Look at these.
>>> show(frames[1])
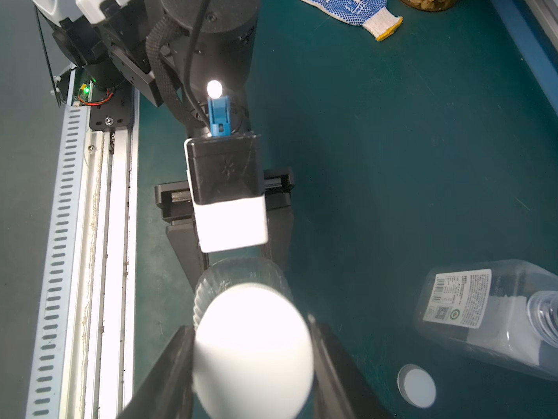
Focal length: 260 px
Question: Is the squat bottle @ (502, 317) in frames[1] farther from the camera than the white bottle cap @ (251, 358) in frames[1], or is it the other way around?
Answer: The squat bottle

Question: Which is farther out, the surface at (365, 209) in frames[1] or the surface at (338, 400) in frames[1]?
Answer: The surface at (365, 209) in frames[1]

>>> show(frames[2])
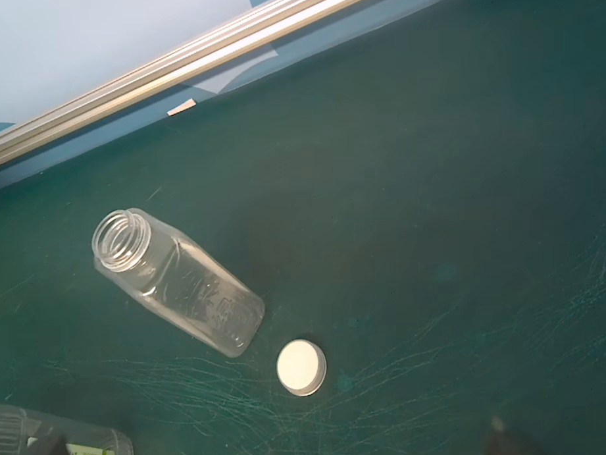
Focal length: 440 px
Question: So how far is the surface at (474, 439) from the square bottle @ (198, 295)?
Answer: 213 millimeters

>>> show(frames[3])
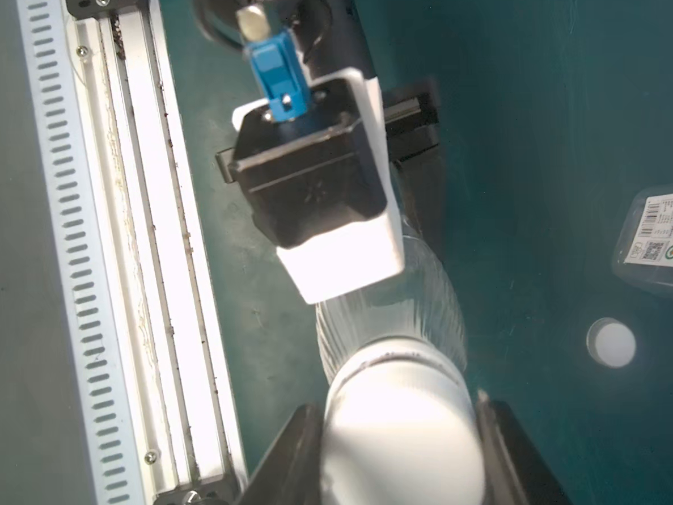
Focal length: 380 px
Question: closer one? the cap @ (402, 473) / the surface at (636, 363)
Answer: The cap @ (402, 473)

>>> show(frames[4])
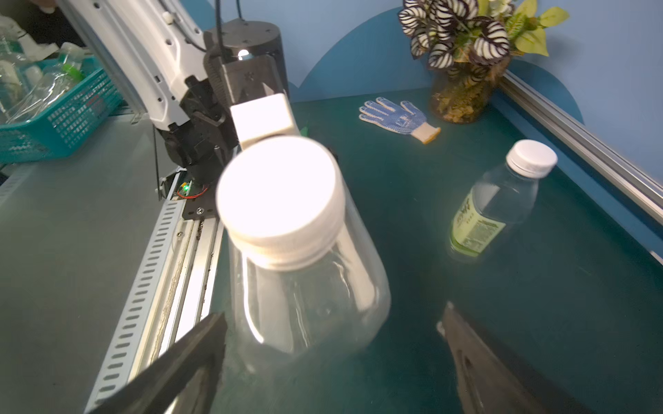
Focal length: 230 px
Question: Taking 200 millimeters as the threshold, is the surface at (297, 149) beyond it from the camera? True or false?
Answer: False

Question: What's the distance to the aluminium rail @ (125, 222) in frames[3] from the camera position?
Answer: 386 millimeters

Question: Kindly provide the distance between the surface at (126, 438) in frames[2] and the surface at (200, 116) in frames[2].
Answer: 385 millimeters

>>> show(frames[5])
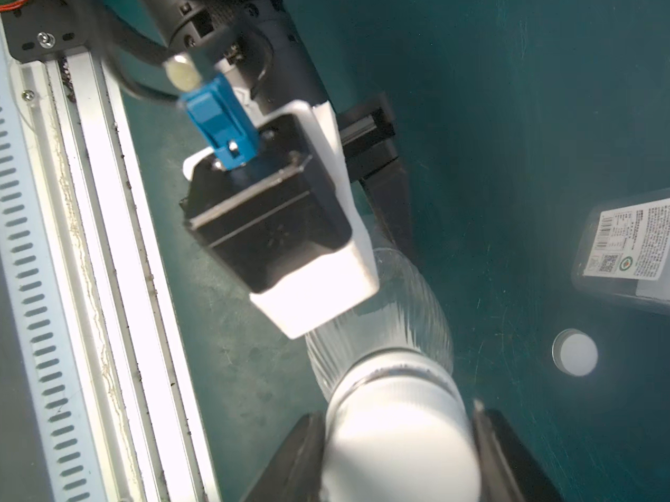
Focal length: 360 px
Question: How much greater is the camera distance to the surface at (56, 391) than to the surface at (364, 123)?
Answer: 189 millimeters

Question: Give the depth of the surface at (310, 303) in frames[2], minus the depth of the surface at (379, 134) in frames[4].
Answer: -203 millimeters

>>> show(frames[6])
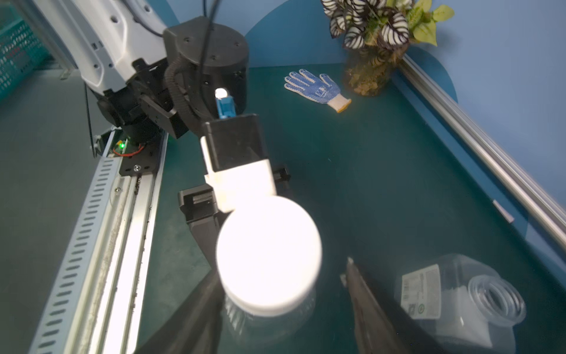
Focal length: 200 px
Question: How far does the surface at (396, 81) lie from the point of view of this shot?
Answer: 696 millimeters

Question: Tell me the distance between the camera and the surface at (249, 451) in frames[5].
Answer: 348 millimeters

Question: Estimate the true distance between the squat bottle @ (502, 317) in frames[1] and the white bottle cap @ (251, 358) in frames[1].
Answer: 283 millimeters

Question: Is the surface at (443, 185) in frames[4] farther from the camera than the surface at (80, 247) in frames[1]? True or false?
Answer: True

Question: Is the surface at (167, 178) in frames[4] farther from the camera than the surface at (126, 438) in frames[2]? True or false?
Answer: True

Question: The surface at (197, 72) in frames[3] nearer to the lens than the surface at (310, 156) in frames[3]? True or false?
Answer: False

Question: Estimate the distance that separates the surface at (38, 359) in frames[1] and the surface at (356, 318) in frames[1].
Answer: 425 millimeters

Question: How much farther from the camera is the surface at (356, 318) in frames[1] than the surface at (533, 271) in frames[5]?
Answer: 55 millimeters

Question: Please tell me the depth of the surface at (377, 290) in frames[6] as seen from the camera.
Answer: 77 millimeters

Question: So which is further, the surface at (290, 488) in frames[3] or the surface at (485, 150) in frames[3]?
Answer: The surface at (485, 150) in frames[3]

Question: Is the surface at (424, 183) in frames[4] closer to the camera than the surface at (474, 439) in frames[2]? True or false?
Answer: False

